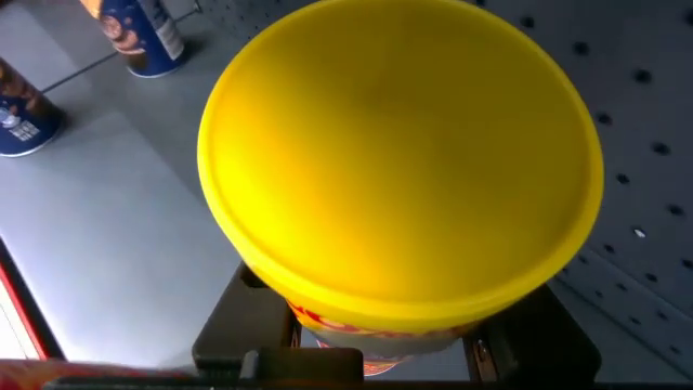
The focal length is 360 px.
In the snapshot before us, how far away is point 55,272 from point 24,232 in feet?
0.174

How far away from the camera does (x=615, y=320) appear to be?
0.246 metres

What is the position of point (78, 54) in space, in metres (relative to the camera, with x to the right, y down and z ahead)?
(-0.309, -0.165, 0.411)

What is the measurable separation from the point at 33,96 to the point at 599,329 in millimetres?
503

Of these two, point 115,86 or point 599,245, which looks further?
point 115,86

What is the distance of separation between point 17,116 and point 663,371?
0.538 metres

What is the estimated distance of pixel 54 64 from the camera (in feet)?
1.322

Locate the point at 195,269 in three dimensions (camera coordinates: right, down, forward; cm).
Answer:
(-11.5, 5.6, 27.4)

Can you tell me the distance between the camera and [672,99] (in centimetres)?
14.7

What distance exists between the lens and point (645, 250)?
0.198 m

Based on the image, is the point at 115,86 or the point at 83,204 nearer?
the point at 83,204

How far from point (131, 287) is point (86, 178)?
0.406ft

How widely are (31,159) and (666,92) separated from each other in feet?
1.526

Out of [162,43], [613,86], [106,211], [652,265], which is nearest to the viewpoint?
[613,86]

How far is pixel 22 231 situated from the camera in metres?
0.294

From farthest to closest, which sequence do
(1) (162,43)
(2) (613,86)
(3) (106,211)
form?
(1) (162,43) → (3) (106,211) → (2) (613,86)

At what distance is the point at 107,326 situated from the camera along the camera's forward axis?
254mm

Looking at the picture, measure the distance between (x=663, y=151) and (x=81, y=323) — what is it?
36.6 centimetres

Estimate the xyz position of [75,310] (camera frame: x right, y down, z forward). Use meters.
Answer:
(-0.198, 0.083, 0.261)

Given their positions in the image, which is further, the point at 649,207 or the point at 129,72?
the point at 129,72

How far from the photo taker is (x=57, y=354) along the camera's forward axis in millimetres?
247

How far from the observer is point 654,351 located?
0.780 ft

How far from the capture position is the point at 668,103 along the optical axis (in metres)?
0.149
